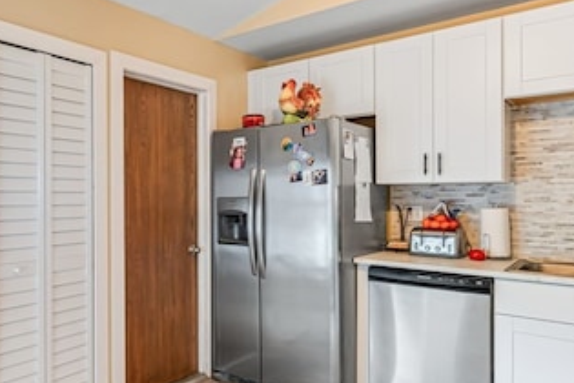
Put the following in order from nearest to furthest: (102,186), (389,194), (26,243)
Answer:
(26,243), (102,186), (389,194)

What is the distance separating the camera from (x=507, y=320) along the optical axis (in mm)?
2752

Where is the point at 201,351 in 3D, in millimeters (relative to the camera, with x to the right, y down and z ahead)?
(-632, 1150, 3398)

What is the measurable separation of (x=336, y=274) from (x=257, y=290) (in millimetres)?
568

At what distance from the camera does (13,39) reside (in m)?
2.09

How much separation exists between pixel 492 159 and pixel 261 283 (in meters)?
1.52

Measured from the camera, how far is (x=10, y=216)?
6.88ft

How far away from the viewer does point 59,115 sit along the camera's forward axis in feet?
7.69

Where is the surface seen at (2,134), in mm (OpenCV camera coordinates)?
(-1356, -277, 2063)

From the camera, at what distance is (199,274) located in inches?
133

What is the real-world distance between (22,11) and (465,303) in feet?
9.01

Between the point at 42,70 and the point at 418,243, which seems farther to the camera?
the point at 418,243

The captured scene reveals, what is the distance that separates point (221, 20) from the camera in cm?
322

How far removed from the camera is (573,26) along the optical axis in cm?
284

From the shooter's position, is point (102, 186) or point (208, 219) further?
point (208, 219)

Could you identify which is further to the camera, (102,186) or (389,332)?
(389,332)

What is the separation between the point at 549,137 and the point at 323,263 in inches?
59.3

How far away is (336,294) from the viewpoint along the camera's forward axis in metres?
2.94

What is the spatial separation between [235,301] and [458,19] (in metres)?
2.31

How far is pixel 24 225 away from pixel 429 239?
236 centimetres

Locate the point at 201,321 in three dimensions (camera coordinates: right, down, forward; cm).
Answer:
(-63, 93, 338)

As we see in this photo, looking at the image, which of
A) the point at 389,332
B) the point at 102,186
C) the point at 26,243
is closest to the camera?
the point at 26,243

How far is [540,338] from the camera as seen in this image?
2.68 meters
